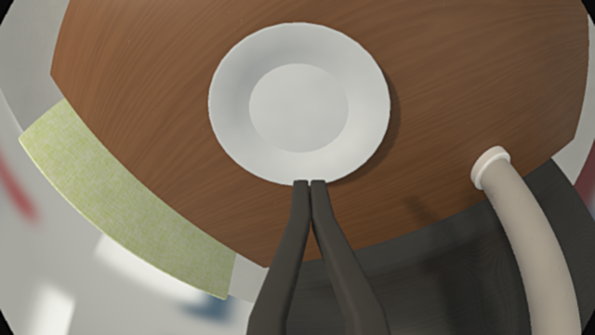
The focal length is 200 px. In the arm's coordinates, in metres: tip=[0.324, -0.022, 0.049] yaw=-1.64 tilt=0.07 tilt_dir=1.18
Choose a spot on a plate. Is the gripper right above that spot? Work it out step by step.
Plate: pixel (298, 103)
Spot straight below the gripper: (309, 100)
Gap right in the image ≈ -0.012 m
Gap up in the image ≈ -0.005 m
Image right, in the arm's axes = (cos(yaw), sin(yaw)) = (cos(-1.64), sin(-1.64)) = (-0.069, -0.998)
Image up, in the arm's axes = (-sin(yaw), cos(yaw)) = (0.998, -0.069)
Move = gap right · image right + gap up · image up = -0.012 · (-0.069, -0.998) + (-0.005) · (0.998, -0.069) = (-0.004, 0.012) m
New position = tip + move = (0.324, -0.022) + (-0.004, 0.012) = (0.320, -0.010) m
Length of the move = √((-0.004)² + 0.012²) = 0.013 m
Lined up (within 0.02 m)? 0.013 < 0.02, so yes
